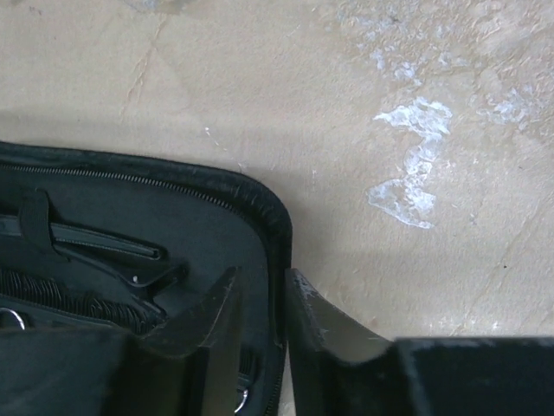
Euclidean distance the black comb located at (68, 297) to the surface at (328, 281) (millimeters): 143
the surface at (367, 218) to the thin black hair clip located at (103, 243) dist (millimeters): 129
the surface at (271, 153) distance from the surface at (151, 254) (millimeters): 76
